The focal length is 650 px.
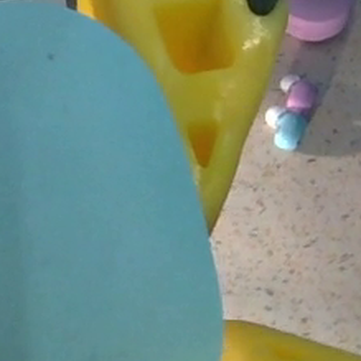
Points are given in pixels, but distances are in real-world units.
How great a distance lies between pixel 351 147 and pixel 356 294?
80mm

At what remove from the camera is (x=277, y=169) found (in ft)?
1.222

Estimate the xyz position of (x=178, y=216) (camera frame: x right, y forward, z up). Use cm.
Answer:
(0.0, 7.8, -0.4)

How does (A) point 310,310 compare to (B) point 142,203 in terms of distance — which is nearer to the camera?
(B) point 142,203

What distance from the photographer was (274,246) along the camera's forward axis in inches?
14.01

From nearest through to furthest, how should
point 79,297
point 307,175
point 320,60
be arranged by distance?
point 79,297, point 307,175, point 320,60

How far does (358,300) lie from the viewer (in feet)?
1.121

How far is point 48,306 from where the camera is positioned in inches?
2.89

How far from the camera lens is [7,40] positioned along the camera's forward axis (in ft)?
0.246

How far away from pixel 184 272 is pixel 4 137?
2.6 centimetres

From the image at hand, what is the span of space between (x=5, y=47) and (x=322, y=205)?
0.303m

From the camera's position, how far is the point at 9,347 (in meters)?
0.072

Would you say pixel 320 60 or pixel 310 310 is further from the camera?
pixel 320 60

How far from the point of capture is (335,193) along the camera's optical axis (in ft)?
1.195

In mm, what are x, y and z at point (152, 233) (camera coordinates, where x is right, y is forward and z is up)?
(-3, 77, -6)

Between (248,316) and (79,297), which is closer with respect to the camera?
(79,297)

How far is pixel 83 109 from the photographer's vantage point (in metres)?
0.076

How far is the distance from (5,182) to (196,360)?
0.097 feet

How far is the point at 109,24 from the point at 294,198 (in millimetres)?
280

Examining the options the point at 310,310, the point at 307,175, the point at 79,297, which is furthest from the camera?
the point at 307,175

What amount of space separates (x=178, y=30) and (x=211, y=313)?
41mm

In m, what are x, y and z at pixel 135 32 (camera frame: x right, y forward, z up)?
(-0.006, 0.090, 0.021)

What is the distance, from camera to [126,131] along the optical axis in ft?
0.252
